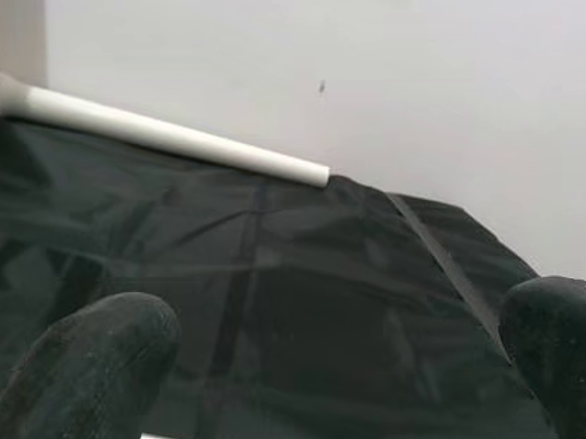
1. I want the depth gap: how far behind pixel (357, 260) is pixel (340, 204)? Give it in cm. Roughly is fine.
14 centimeters
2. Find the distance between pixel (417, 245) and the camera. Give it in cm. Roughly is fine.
50 centimeters
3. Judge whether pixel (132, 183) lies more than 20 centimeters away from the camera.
Yes
